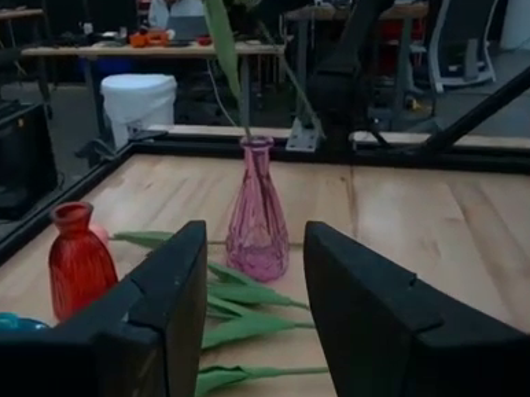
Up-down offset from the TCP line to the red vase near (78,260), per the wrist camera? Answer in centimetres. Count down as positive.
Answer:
15.5
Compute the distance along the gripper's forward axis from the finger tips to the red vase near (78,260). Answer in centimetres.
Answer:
24.2
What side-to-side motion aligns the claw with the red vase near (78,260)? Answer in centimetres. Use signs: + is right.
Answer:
-13.6
